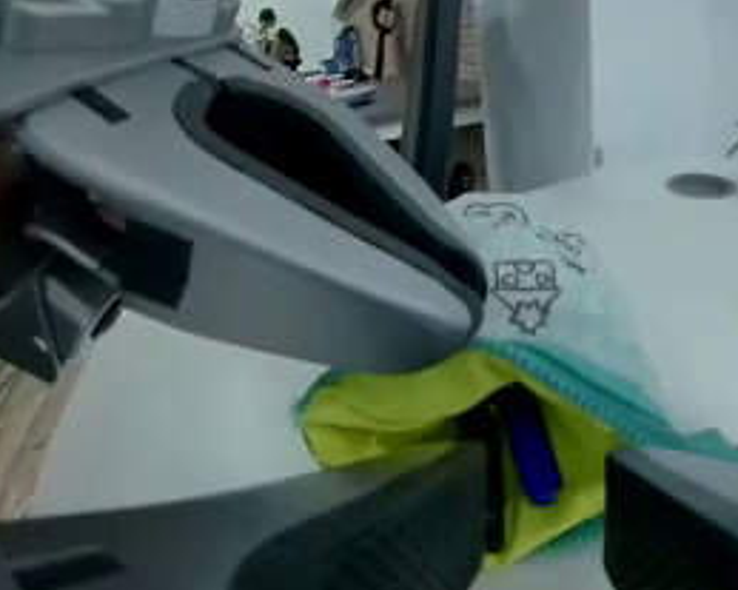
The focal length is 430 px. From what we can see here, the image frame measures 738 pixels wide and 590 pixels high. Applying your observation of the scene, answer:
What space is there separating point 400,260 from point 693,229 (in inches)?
10.68

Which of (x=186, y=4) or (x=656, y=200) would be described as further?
(x=656, y=200)

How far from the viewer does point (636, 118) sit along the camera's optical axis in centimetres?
42.5

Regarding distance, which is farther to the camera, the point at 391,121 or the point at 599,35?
the point at 391,121

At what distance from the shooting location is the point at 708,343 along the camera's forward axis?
165 mm

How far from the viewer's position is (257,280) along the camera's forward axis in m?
0.09

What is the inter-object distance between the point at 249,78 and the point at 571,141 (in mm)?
492

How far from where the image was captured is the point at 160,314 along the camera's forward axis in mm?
94

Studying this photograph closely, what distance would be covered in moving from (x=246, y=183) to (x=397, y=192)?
40mm

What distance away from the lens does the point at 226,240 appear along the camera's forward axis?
8.4 centimetres

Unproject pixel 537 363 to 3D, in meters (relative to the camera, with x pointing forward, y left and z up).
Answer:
(0.108, -0.043, -0.019)

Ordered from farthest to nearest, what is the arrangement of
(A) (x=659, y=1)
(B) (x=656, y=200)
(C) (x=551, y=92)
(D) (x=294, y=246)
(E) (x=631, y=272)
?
(C) (x=551, y=92) → (A) (x=659, y=1) → (B) (x=656, y=200) → (E) (x=631, y=272) → (D) (x=294, y=246)

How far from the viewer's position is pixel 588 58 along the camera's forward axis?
0.40 m

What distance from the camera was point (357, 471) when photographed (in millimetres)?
100

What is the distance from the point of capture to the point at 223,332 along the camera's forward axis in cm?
9.5

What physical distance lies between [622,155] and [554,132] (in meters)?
0.12

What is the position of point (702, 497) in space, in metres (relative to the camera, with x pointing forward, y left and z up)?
(0.062, -0.058, -0.042)

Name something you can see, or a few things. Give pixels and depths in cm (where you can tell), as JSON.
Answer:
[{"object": "pencil pouch", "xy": [545, 263]}, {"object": "dark blue pen", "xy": [528, 457], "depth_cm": 12.1}]
